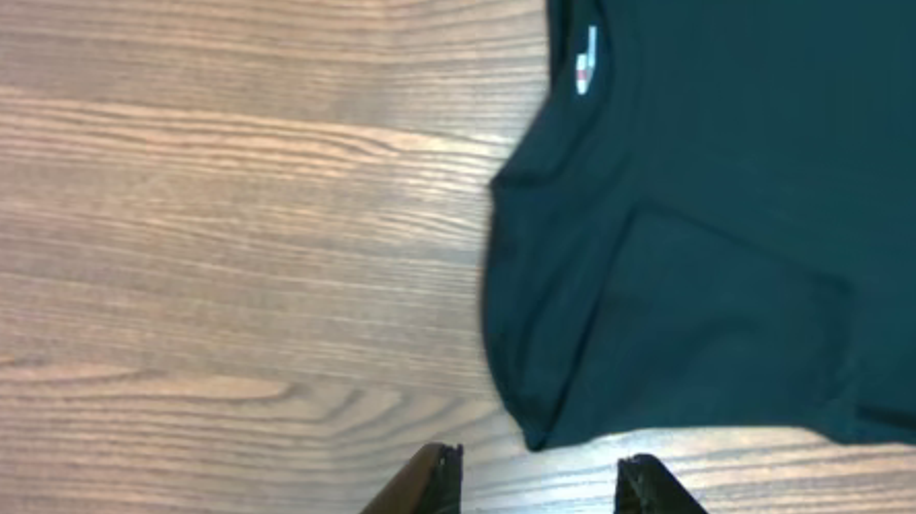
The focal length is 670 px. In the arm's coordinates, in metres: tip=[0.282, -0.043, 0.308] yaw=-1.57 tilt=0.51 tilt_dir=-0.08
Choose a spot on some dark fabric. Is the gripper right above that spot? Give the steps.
Dark fabric: pixel (844, 225)
Spot straight below the gripper: (519, 328)
Gap right in the image ≈ 0.204 m
Gap up in the image ≈ 0.067 m
Image right, in the arm's axes = (cos(yaw), sin(yaw)) = (cos(-1.57), sin(-1.57)) = (0.001, -1.000)
Image up, in the arm's axes = (-sin(yaw), cos(yaw)) = (1.000, 0.001)
Move = gap right × image right + gap up × image up = 0.204 × (0.001, -1.000) + 0.067 × (1.000, 0.001) = (0.067, -0.204) m
Goal = tip + move = (0.282, -0.043) + (0.067, -0.204) = (0.349, -0.247) m
Distance to move = √(0.067² + (-0.204)²) = 0.215 m
Lined up (within 0.02 m)? 0.215 ≥ 0.02, so no
